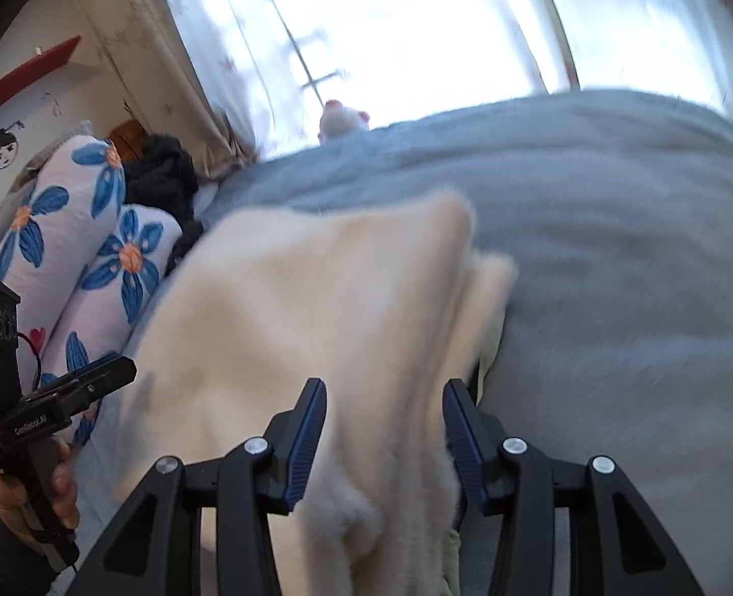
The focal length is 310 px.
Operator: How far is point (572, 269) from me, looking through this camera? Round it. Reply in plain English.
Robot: Estimated at 0.24 m.
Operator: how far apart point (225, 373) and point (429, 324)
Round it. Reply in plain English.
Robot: That's roughly 0.13 m.
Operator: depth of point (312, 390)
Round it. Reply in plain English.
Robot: 0.11 m or so.
